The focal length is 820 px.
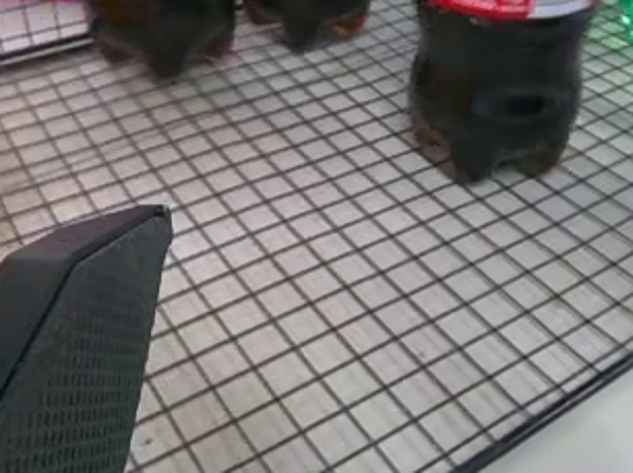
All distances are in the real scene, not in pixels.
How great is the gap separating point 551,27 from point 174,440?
16.2 cm

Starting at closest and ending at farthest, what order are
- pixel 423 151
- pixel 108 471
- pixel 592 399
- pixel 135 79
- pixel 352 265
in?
1. pixel 108 471
2. pixel 592 399
3. pixel 352 265
4. pixel 423 151
5. pixel 135 79

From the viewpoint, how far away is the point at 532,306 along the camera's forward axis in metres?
0.243

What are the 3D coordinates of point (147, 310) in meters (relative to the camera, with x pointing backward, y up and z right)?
(-0.101, -0.009, -0.020)

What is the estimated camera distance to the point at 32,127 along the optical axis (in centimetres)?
32.0

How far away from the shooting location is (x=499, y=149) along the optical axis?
0.271m

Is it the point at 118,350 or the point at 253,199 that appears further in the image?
the point at 253,199

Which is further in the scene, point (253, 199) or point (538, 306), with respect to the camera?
point (253, 199)

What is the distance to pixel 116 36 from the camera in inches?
12.93

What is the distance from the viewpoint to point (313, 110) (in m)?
0.326

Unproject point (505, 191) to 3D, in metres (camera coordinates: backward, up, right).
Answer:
(-0.286, 0.016, 0.067)

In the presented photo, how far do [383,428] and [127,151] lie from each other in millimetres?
151

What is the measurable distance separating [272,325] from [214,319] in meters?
0.017

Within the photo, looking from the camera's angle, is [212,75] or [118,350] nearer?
[118,350]

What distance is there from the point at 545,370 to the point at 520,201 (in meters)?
0.075

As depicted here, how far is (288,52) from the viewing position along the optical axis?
1.183 ft

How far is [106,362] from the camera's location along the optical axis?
0.086 m

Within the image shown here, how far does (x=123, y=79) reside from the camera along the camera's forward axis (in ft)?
1.135

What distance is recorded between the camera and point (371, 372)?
22.7cm

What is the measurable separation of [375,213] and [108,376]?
196 millimetres

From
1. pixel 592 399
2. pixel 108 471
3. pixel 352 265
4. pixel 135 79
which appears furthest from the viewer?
pixel 135 79

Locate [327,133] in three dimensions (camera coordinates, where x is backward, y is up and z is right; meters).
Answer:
(-0.315, 0.040, 0.005)

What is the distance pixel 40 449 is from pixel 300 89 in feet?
0.916
